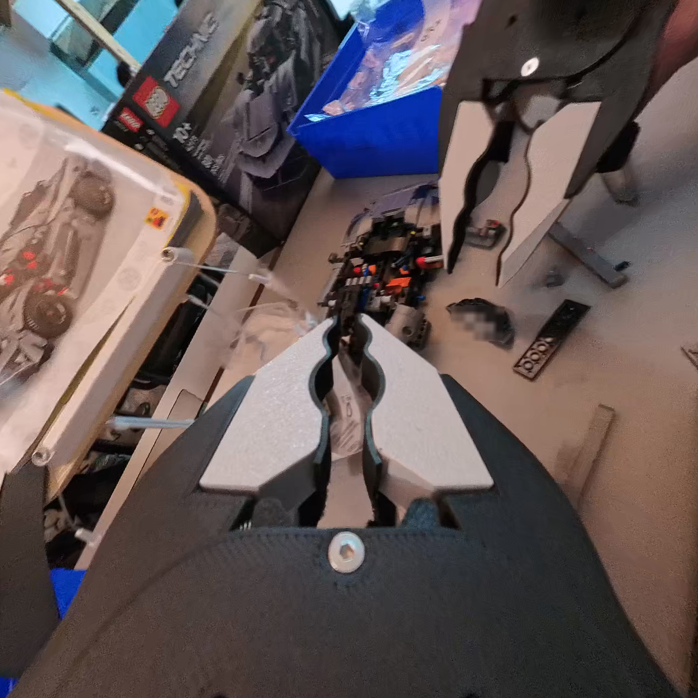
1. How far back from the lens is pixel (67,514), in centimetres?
approximately 157.3 centimetres
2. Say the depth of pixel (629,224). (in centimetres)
approximately 21.6 centimetres
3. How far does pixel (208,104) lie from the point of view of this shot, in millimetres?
approximately 403 millimetres
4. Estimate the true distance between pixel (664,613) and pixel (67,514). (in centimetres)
approximately 232.5 centimetres
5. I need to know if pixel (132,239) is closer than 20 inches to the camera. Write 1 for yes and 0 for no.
1
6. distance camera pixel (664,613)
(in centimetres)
approximately 14.2 centimetres
